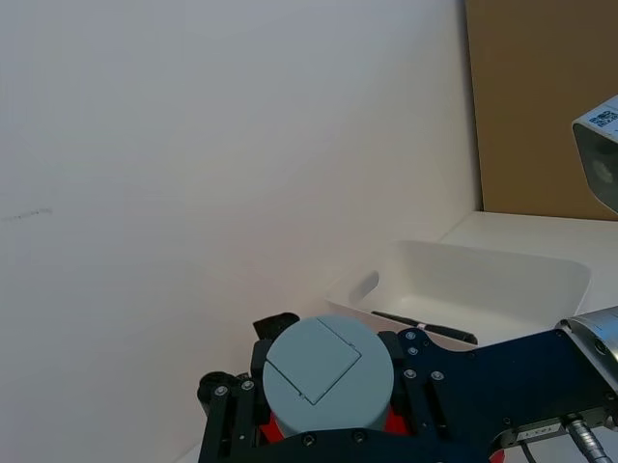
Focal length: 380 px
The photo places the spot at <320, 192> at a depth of 60.1 centimetres.
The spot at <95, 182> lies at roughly 39.3 centimetres from the camera.
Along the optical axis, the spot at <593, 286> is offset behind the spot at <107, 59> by 21.2 centimetres.
